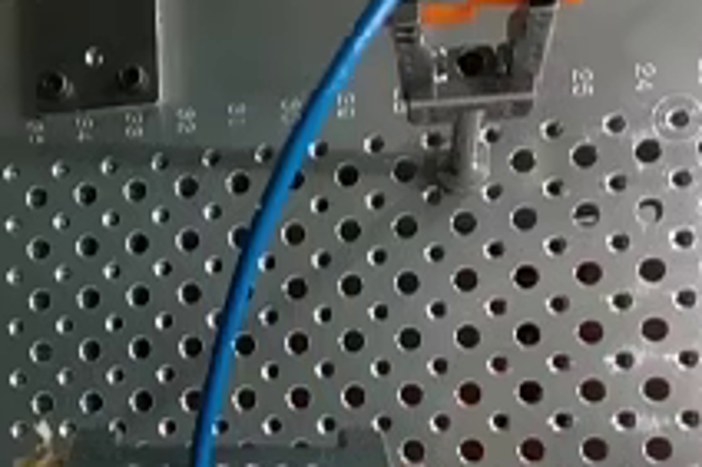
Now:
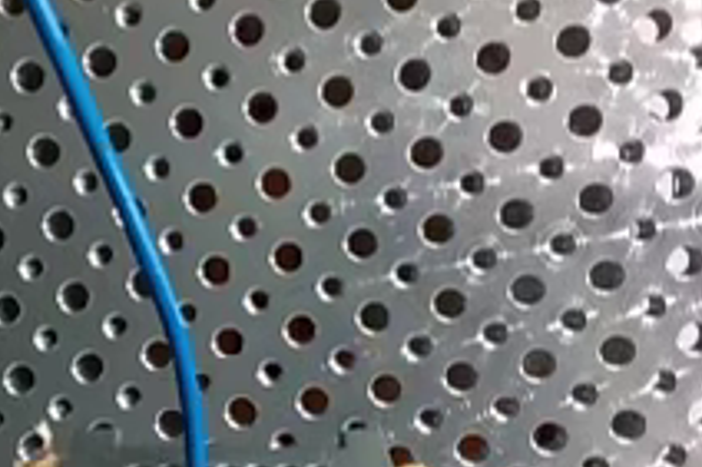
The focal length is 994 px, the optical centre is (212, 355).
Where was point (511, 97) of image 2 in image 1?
out of view
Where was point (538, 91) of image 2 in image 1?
out of view
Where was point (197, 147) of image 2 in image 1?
[534, 412]
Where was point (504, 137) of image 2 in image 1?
out of view
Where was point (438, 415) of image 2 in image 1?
out of view
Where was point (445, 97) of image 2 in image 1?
out of view
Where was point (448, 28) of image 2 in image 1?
out of view
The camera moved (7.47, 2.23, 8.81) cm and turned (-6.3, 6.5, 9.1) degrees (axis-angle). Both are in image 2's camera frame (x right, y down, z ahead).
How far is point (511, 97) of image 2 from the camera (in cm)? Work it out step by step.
In image 1: out of view, so can't triangulate
Depth by eye ≈ 25.8 cm
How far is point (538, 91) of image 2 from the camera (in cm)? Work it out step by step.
In image 1: out of view, so can't triangulate
Depth by eye ≈ 26.0 cm
